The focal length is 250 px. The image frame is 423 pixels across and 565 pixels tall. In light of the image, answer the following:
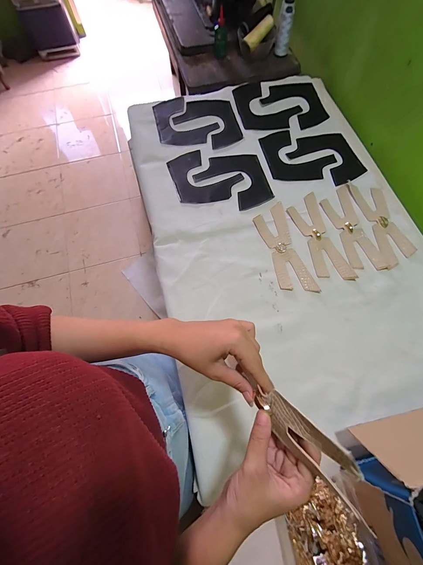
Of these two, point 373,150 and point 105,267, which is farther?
point 105,267

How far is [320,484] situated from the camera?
15.61 inches

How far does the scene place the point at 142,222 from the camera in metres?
1.399

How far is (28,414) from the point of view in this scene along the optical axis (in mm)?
158

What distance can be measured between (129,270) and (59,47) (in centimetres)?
196.3

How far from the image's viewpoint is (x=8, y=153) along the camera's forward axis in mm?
1618

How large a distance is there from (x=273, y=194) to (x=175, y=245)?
276 millimetres

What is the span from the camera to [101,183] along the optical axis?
5.247ft

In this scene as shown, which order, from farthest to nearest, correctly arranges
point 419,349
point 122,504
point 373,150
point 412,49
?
point 373,150 → point 412,49 → point 419,349 → point 122,504

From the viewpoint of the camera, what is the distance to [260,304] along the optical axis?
1.747ft

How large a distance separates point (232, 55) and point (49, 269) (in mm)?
1264

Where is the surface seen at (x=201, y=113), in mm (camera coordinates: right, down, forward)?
(-30, -495, 735)

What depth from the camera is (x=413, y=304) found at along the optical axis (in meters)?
0.509

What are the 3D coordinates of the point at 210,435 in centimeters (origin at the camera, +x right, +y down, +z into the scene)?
(-0.1, 26.9, 44.3)

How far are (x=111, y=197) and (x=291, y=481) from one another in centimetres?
161.4

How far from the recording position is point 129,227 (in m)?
1.413

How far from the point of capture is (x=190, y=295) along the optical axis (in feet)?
1.773

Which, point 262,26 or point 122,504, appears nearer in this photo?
point 122,504

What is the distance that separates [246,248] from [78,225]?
1.252 metres

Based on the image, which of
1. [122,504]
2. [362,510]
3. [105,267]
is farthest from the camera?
[105,267]

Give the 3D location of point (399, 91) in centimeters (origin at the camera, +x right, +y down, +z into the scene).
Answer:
(43.9, -44.4, 58.5)

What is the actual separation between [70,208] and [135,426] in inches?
62.05

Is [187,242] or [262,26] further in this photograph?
[262,26]
